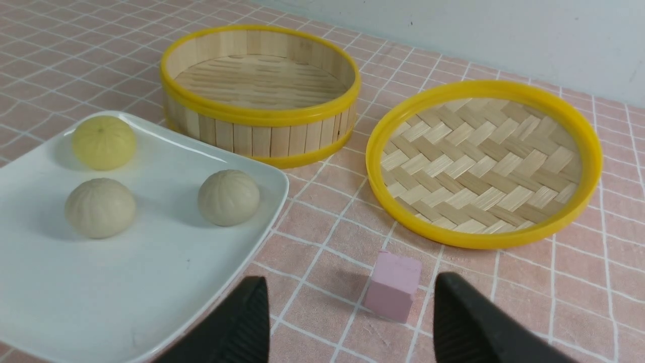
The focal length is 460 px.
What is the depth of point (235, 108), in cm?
43.7
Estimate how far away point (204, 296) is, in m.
0.336
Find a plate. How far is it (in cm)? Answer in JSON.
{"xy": [104, 296], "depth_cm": 33.3}
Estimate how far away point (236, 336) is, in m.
0.087
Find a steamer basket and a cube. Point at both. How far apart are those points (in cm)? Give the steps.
Steamer basket: at (260, 82), depth ≈ 56.7 cm
Cube: at (393, 288), depth ≈ 33.0 cm
Gap in the image plane ≈ 24.3 cm
Depth gap = 56.7 − 33.0 = 23.7 cm
Distance = √(gap in the image plane² + depth gap²) = √(24.3² + 23.7²) = 33.9 cm
